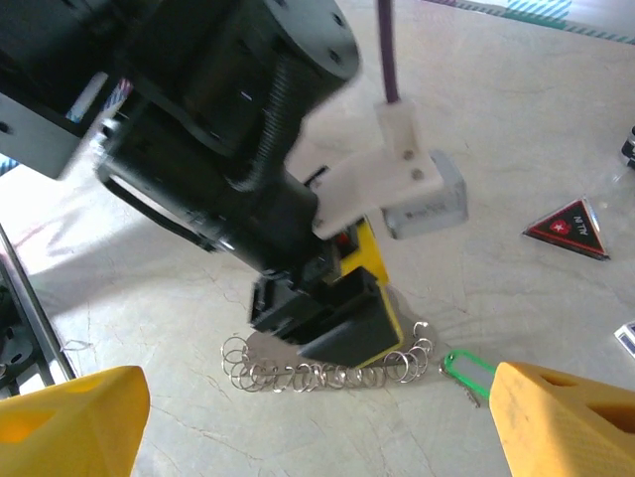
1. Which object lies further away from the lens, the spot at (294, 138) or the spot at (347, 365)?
the spot at (347, 365)
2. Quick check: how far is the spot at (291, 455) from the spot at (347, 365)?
roughly 10.9 centimeters
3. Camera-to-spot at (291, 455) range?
roughly 28.6 centimeters
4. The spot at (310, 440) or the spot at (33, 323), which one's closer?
the spot at (310, 440)
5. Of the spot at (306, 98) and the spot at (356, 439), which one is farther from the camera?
the spot at (356, 439)
